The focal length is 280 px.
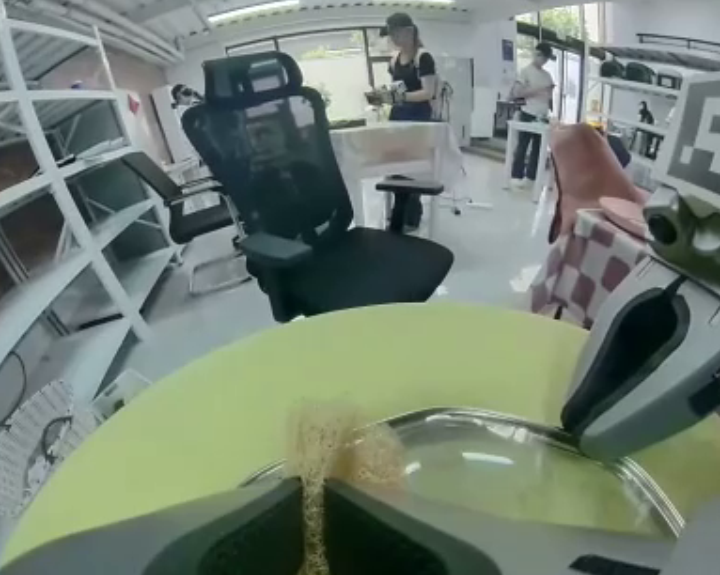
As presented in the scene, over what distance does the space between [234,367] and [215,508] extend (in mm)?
158

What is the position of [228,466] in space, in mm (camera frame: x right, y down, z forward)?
(-77, 107, 136)

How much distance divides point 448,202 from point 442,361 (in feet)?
9.96

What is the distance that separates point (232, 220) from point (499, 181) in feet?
12.30

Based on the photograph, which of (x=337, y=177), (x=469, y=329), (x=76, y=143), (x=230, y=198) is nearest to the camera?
(x=469, y=329)

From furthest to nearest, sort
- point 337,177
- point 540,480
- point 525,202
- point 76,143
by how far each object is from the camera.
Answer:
point 525,202 → point 76,143 → point 337,177 → point 540,480

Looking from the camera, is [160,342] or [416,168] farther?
[416,168]

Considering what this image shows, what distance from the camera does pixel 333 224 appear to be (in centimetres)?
112.6

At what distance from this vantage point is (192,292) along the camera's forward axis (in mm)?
1807

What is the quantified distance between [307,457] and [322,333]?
0.451 feet

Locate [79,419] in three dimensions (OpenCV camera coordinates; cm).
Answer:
(-78.2, 34.5, 50.1)

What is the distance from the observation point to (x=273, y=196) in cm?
93.3

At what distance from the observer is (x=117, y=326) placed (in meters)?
1.24

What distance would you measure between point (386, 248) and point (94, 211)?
2461 millimetres

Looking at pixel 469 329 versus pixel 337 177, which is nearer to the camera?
pixel 469 329

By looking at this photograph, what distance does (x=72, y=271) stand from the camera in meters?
0.92

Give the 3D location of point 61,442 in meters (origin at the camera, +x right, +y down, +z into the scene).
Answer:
(-0.752, 0.366, 0.403)

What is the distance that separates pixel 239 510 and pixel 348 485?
0.131ft

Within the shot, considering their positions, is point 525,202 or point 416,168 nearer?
point 416,168

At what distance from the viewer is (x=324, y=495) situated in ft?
0.28

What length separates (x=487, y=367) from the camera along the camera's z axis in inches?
7.90

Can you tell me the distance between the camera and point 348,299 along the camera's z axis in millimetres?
763

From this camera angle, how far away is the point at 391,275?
857 mm
